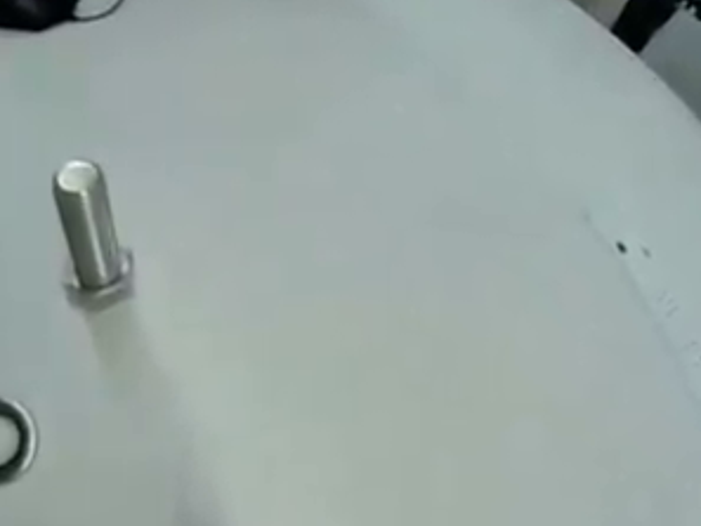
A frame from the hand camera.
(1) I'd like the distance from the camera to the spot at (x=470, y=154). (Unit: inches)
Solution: It's 13.5 inches away.
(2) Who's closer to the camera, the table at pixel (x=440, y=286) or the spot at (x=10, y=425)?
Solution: Pretty sure it's the spot at (x=10, y=425).
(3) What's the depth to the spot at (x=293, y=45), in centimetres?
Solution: The depth is 37.3 centimetres.
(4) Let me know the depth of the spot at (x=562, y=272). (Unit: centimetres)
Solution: I'd say 30.2 centimetres.
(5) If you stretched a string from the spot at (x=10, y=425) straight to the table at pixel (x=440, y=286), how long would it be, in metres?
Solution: They're about 0.212 metres apart.
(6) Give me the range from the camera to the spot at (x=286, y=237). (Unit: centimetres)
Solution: Maybe 24.9 centimetres.
